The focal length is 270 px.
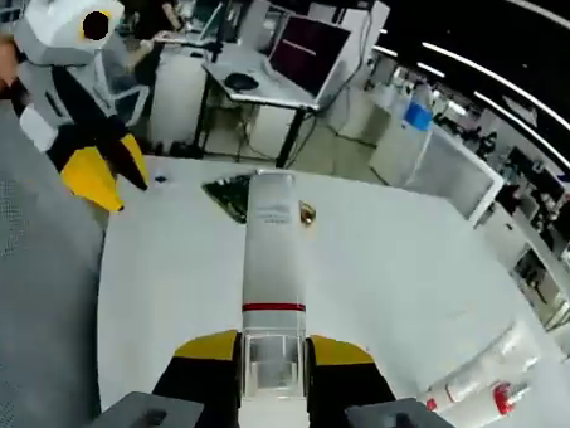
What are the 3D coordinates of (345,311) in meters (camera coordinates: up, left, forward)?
(-0.139, -0.087, 0.356)

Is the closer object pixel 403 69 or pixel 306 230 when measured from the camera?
pixel 306 230

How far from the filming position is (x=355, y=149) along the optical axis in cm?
352.9

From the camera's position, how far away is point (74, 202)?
0.811ft

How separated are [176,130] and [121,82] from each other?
61.3 cm

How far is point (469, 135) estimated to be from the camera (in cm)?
450.3

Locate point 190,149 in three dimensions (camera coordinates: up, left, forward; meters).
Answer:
(0.446, 0.643, 1.705)

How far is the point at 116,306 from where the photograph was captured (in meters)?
0.234

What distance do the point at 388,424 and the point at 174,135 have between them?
197.1 centimetres

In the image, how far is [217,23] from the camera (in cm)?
109.9

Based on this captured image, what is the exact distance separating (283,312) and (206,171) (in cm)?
43.5

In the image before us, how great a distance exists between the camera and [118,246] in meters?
0.293

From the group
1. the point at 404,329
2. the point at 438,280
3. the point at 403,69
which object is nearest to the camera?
the point at 404,329

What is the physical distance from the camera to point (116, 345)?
0.203m

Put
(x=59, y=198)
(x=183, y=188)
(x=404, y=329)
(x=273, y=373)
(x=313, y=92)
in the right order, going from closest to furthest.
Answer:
(x=273, y=373) < (x=59, y=198) < (x=404, y=329) < (x=183, y=188) < (x=313, y=92)

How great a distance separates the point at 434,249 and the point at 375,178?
2490mm

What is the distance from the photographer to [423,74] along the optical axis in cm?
461.1

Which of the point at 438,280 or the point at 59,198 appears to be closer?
the point at 59,198

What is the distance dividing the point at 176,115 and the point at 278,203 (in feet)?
5.931

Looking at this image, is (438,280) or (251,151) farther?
(251,151)

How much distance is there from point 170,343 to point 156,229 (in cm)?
16.7

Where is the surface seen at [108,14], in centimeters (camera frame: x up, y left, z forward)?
(14.2, 12.2, 11.6)

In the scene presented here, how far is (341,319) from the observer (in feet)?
1.125
